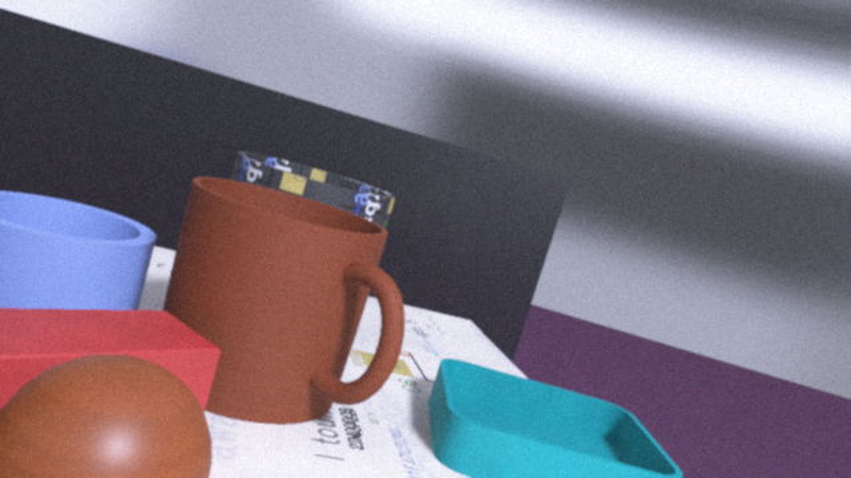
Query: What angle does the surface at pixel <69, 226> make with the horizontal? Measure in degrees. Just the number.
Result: 90
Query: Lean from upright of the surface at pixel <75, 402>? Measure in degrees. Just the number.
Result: 53
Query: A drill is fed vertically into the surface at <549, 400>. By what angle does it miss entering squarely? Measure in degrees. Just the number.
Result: 90
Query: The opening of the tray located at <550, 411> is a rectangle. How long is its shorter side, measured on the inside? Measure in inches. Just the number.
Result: 4
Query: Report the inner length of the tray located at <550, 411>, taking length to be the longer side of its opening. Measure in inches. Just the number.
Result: 4
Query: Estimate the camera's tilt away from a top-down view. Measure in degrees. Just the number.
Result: 83
